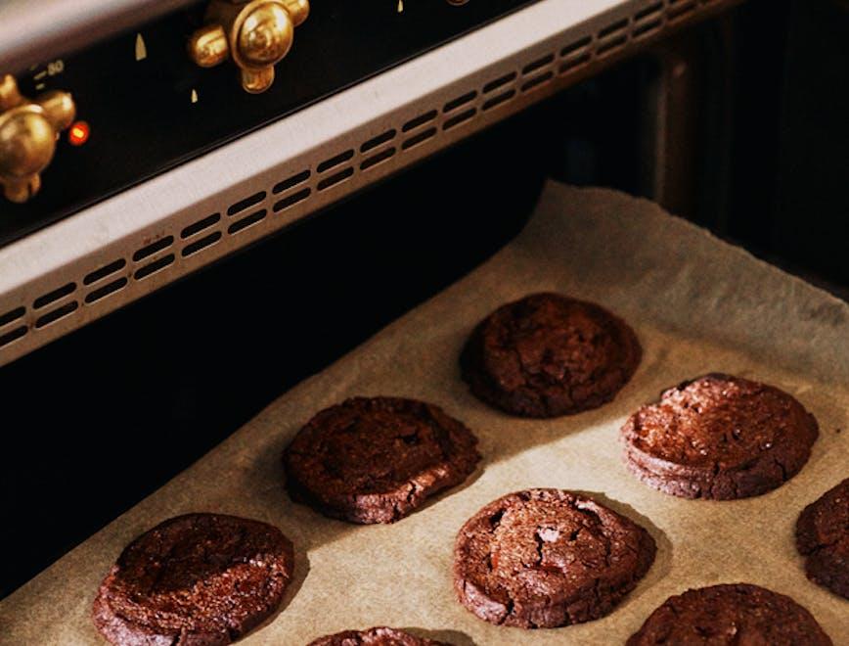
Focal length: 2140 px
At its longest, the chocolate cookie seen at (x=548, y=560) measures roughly 3.1 inches.
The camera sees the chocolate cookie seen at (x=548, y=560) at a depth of 32.4 inches.
